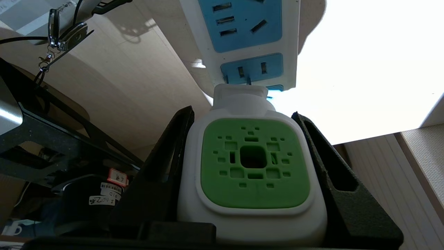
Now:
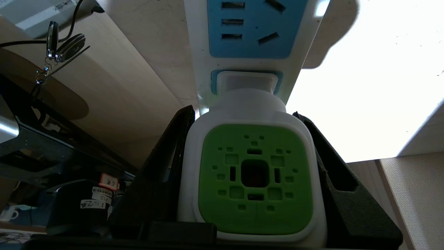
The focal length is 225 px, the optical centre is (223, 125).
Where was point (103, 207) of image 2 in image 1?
[113, 203]
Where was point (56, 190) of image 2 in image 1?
[63, 188]
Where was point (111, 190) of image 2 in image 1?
[120, 186]
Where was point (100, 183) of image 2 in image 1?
[108, 178]
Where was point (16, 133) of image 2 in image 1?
[19, 121]
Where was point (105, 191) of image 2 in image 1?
[114, 187]
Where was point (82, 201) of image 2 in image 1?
[90, 197]
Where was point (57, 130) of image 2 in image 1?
[62, 120]
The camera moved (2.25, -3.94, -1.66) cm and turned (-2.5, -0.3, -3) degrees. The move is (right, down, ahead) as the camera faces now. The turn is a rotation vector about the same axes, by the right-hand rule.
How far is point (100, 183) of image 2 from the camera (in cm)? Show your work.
Same point in image 1: (108, 178)
Lens distortion: small
Without the rotation = (108, 178) rotated by (2.5, 0.3, 3) degrees = (108, 162)
Parallax in y = 162 - 183 = -21 px
Pixels from centre = 162 - 125 = 37 px
Depth = (focal length × move down - pixels from centre × move ahead) / parallax = (225 × (-3.94) - 37 × (-1.66)) / (-21) = (-886.5 - (-61.42)) / (-21) = -825.08 / (-21) = 39.3 cm
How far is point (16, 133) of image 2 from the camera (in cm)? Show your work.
Same point in image 1: (19, 121)
Lens distortion: small
Without the rotation = (19, 121) rotated by (2.5, 0.3, 3) degrees = (21, 101)
Parallax in y = 101 - 133 = -32 px
Pixels from centre = 101 - 125 = -24 px
Depth = (focal length × move down - pixels from centre × move ahead) / parallax = (225 × (-3.94) - (-24) × (-1.66)) / (-32) = (-886.5 - 39.84) / (-32) = -926.34 / (-32) = 28.9 cm
